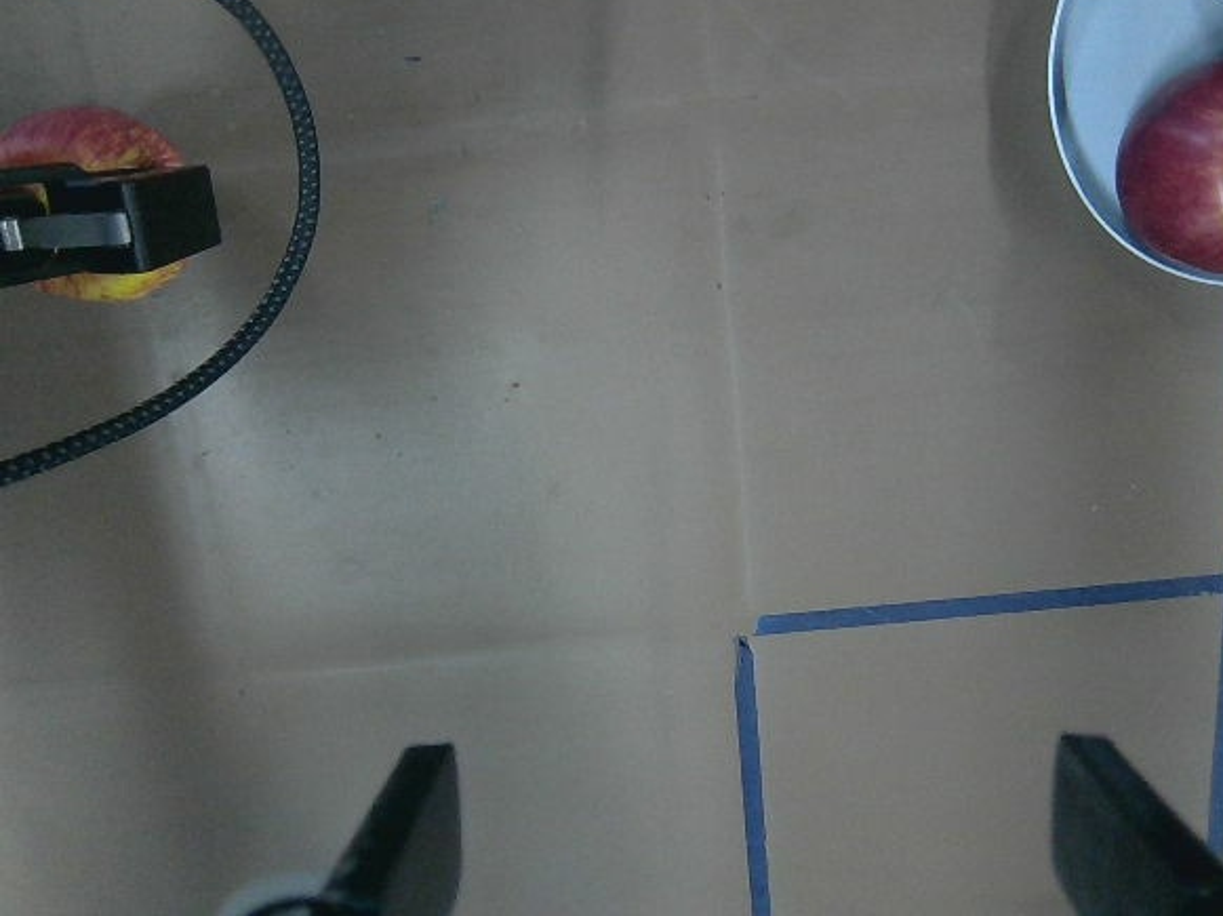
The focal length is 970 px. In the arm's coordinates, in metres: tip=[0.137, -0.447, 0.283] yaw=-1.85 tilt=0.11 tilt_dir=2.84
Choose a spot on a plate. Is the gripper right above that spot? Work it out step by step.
Plate: pixel (1139, 20)
Where the gripper would land: (708, 411)
Gap right in the picture: about 0.175 m
Gap up in the picture: about 0.163 m
Picture right, in the arm's axes = (cos(yaw), sin(yaw)) = (cos(-1.85), sin(-1.85)) = (-0.276, -0.961)
Picture up, in the arm's axes = (-sin(yaw), cos(yaw)) = (0.961, -0.276)
Move = gap right * picture right + gap up * picture up = 0.175 * (-0.276, -0.961) + 0.163 * (0.961, -0.276) = (0.108, -0.213) m
New position = tip + move = (0.137, -0.447) + (0.108, -0.213) = (0.245, -0.660) m
Distance to move = sqrt(0.108^2 + (-0.213)^2) = 0.239 m
Lined up (within 0.02 m)? 0.239 >= 0.02, so no
